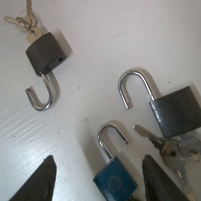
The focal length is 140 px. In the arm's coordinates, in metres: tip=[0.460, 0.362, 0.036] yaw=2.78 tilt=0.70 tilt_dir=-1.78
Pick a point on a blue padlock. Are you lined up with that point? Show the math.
Blue padlock: at (114, 184)
Going straight down, the gripper lands at: (101, 153)
Offset right in the image: about 0.011 m
Offset up in the image: about -0.018 m
Image right, in the arm's axes = (cos(yaw), sin(yaw)) = (cos(2.78), sin(2.78)) = (-0.935, 0.354)
Image up, in the arm's axes = (-sin(yaw), cos(yaw)) = (-0.354, -0.935)
Move = offset right * image right + offset up * image up = 0.011 * (-0.935, 0.354) + (-0.018) * (-0.354, -0.935) = (-0.004, 0.021) m
Goal = tip + move = (0.460, 0.362) + (-0.004, 0.021) = (0.456, 0.383) m
Distance to move = sqrt((-0.004)^2 + 0.021^2) = 0.021 m
Lined up (within 0.02 m)? 0.021 >= 0.02, so no
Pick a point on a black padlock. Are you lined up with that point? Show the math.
Black padlock: at (179, 113)
Going straight down, the gripper lands at: (101, 153)
Offset right in the image: about 0.061 m
Offset up in the image: about 0.031 m
Image right, in the arm's axes = (cos(yaw), sin(yaw)) = (cos(2.78), sin(2.78)) = (-0.935, 0.354)
Image up, in the arm's axes = (-sin(yaw), cos(yaw)) = (-0.354, -0.935)
Move = offset right * image right + offset up * image up = 0.061 * (-0.935, 0.354) + 0.031 * (-0.354, -0.935) = (-0.068, -0.007) m
Goal = tip + move = (0.460, 0.362) + (-0.068, -0.007) = (0.392, 0.355) m
Distance to move = sqrt((-0.068)^2 + (-0.007)^2) = 0.068 m
Lined up (within 0.02 m)? 0.068 >= 0.02, so no
